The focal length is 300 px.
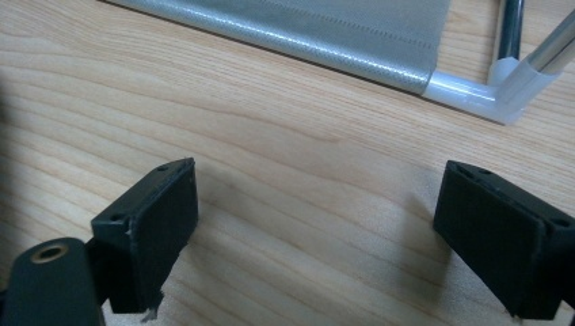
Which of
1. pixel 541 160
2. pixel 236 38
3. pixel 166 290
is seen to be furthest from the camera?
pixel 236 38

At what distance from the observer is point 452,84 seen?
12.3 cm

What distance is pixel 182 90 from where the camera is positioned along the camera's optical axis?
131 millimetres

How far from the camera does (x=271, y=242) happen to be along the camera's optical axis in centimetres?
10.1

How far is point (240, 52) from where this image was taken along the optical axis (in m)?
0.141

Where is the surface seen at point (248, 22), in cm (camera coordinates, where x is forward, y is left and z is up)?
(13.8, 1.8, 6.6)

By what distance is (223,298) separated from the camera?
93 mm

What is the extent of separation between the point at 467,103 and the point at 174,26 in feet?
0.468

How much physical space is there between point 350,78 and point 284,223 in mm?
73

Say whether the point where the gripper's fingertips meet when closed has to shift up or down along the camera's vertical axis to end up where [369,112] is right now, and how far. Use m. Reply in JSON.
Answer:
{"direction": "up", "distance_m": 0.028}

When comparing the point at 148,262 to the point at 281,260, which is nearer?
the point at 148,262

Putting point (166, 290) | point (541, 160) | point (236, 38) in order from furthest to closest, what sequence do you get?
point (236, 38) → point (541, 160) → point (166, 290)

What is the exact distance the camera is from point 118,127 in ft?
0.401

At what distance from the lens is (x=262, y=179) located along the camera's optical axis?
0.111m

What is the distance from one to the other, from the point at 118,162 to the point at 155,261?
6.4cm

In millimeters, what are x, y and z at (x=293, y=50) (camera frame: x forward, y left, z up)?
(135, -3, 51)

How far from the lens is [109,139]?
11.9 centimetres

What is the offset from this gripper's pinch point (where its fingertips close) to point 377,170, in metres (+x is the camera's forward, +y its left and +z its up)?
(0.001, -0.026, 0.004)

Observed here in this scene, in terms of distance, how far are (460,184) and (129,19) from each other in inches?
6.63

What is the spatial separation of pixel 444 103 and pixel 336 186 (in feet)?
0.203

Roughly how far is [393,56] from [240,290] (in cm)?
11.4

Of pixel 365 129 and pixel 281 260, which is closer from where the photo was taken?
pixel 281 260

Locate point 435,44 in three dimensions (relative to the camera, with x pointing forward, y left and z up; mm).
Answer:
(141, -72, 57)

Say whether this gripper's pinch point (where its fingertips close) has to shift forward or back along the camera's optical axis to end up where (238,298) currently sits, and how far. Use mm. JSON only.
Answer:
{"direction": "back", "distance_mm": 19}

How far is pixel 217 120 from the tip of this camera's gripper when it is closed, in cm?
4.6

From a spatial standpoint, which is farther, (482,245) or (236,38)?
(236,38)

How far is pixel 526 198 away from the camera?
0.065 m
